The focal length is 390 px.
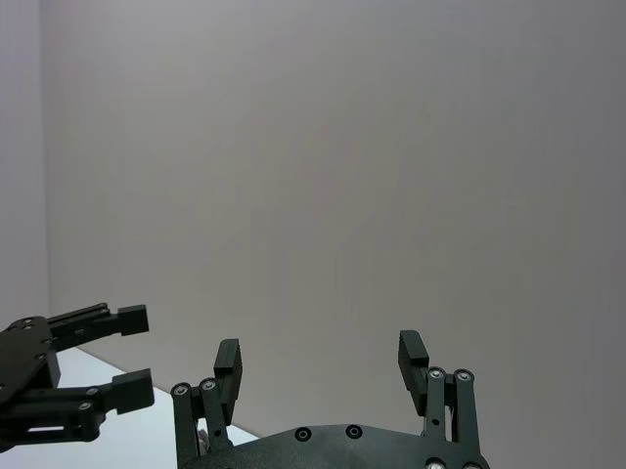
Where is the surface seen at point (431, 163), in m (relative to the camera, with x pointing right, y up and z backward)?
(0.090, 0.053, -0.287)

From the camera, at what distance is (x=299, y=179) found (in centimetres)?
36.8

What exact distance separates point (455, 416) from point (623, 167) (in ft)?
0.617

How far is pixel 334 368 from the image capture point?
14.23 inches

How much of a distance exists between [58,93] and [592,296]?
845 mm

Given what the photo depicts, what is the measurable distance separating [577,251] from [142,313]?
11.23 inches

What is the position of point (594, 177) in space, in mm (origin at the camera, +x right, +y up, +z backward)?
(168, 34, -226)

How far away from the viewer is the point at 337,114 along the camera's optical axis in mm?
335

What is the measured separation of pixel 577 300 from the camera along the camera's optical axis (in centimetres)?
23.7

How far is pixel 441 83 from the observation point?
277mm

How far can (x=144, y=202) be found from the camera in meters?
0.548

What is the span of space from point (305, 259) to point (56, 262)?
26.33 inches

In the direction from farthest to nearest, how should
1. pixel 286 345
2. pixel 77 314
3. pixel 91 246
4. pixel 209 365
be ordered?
pixel 91 246 > pixel 209 365 > pixel 286 345 > pixel 77 314

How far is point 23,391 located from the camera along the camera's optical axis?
0.614 feet

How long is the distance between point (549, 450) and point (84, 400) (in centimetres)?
28.4

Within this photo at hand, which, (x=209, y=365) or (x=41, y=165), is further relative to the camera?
(x=41, y=165)

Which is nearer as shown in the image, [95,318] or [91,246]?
[95,318]

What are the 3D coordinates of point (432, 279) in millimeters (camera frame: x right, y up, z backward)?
(94, -34, -294)

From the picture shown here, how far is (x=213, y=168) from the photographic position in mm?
447

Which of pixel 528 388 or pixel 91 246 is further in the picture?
pixel 91 246

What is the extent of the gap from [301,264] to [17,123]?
64.5cm

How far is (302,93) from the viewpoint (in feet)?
1.170

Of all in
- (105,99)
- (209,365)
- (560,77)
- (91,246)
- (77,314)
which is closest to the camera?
(560,77)
